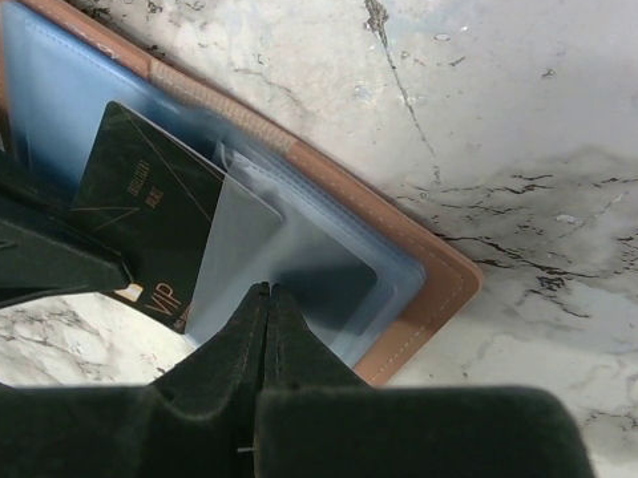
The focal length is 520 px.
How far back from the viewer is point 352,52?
4.45 inches

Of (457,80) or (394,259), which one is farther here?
(394,259)

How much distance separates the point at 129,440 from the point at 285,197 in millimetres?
101

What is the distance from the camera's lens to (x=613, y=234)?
0.110 metres

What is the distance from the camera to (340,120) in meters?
0.124

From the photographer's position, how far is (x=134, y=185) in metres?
0.147

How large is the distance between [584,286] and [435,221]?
0.036 meters

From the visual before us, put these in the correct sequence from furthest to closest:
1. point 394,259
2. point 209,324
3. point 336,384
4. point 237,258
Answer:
1. point 209,324
2. point 237,258
3. point 394,259
4. point 336,384

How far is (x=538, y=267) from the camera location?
0.123 meters

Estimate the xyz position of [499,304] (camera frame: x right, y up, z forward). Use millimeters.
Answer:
(45, -17, 134)

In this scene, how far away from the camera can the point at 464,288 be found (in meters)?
0.131

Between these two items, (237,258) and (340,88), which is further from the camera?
(237,258)

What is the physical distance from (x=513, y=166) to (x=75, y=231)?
129mm

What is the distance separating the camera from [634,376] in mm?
127

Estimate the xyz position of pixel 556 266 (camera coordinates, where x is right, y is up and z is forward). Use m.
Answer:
(0.054, -0.006, 0.120)

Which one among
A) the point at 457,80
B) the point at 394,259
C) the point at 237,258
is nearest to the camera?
the point at 457,80

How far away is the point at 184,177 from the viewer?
0.139m

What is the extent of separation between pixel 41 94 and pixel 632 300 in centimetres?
16.6

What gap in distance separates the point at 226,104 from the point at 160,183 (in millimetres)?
30

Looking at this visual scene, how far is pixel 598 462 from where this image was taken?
0.149 metres

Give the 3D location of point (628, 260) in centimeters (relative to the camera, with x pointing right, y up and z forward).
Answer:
(6.5, -0.5, 11.2)

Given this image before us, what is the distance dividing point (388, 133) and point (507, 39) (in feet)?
0.106

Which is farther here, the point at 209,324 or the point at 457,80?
the point at 209,324
